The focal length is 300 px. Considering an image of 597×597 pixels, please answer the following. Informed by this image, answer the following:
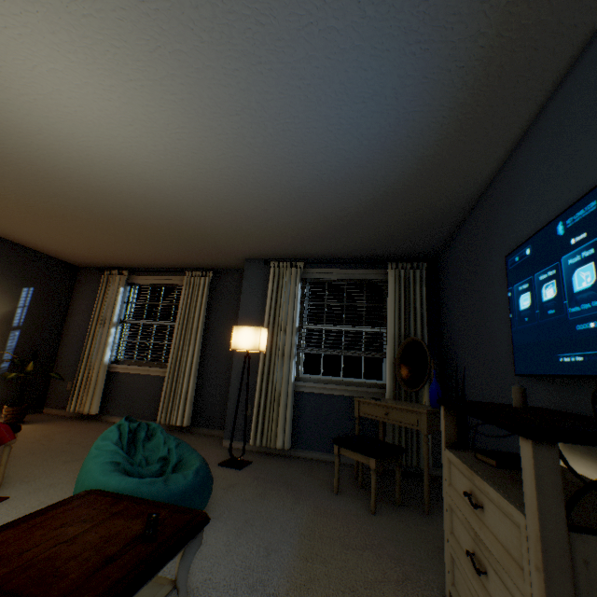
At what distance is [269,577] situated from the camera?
1.49 metres

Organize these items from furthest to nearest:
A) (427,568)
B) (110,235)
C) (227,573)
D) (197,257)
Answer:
(197,257) > (110,235) > (427,568) > (227,573)

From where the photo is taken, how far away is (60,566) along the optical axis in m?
0.96

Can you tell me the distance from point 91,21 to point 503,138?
2.28 meters

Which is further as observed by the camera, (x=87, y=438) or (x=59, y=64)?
(x=87, y=438)

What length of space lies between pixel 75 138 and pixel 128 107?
63 centimetres

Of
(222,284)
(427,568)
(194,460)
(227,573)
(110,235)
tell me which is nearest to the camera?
(227,573)

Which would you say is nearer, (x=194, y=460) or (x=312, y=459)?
(x=194, y=460)

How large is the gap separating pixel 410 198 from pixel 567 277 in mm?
1475

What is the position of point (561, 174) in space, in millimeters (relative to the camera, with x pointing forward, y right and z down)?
(1447, 1273, -599)

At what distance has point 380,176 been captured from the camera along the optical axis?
229 cm

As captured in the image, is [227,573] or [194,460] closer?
[227,573]

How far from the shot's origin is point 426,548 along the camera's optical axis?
1848 millimetres

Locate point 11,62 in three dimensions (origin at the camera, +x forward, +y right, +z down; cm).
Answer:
(160, -154, -127)

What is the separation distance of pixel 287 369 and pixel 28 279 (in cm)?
428

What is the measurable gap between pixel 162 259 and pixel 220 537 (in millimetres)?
3890

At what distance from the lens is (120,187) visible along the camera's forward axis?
2717mm

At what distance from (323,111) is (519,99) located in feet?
3.41

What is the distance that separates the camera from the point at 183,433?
423 cm

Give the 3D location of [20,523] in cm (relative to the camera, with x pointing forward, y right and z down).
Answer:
(117, -109, 89)

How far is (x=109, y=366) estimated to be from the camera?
15.7 feet

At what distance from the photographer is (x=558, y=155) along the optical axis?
58.0 inches

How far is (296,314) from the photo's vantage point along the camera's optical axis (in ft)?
12.4
